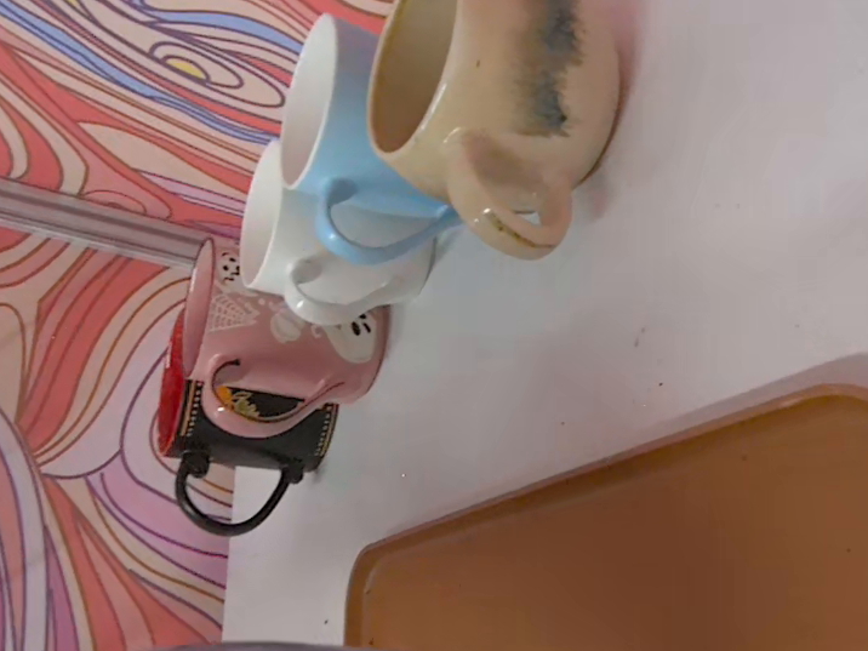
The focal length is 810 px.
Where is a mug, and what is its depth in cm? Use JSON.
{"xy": [496, 72], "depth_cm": 30.9}
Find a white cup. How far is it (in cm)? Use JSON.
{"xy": [326, 289], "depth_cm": 46.5}
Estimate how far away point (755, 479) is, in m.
0.261
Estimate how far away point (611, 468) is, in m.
0.325
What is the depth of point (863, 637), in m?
0.222
